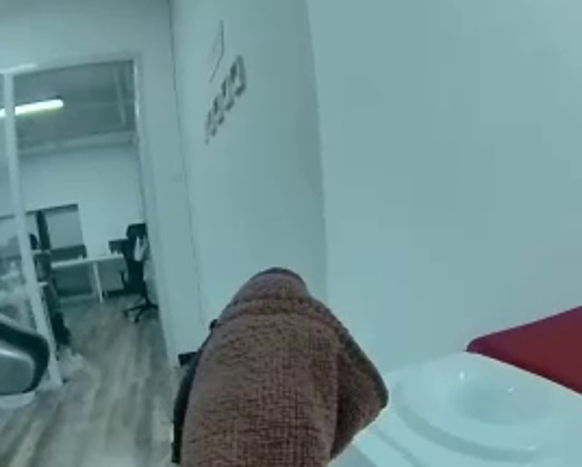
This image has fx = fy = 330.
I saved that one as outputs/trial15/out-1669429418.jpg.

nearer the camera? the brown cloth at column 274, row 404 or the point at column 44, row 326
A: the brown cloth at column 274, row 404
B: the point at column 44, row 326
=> A
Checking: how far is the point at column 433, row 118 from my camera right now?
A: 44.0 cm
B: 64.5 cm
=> B
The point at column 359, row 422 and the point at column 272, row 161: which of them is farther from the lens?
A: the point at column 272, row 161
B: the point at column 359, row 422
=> A
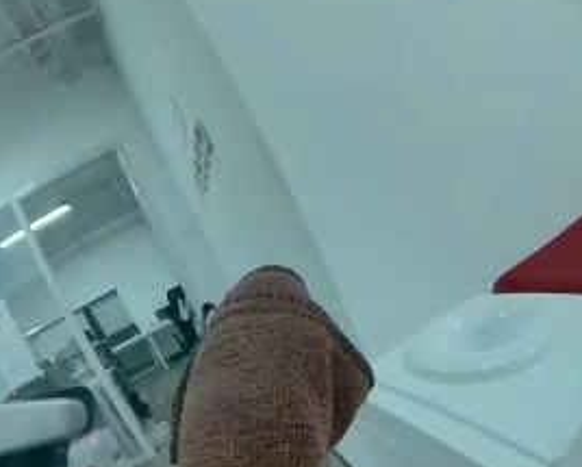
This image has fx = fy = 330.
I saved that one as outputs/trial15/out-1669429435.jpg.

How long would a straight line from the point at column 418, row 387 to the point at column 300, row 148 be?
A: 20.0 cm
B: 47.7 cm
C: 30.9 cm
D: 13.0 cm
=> B
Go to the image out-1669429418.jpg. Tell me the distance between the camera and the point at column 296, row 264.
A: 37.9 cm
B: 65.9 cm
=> B
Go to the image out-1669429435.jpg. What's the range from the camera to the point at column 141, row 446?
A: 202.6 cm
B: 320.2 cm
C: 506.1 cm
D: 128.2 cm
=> A
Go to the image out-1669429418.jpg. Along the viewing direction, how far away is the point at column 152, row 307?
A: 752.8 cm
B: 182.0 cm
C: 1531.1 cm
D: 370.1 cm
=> D
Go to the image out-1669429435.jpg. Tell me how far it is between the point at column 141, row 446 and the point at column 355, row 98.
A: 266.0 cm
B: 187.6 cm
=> A
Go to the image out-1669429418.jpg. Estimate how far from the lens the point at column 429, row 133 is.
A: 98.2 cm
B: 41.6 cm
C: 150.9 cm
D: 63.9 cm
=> D
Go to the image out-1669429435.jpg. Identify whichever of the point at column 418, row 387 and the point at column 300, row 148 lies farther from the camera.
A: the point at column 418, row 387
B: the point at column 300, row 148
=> B
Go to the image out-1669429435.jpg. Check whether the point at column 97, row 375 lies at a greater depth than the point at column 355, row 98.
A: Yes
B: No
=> A
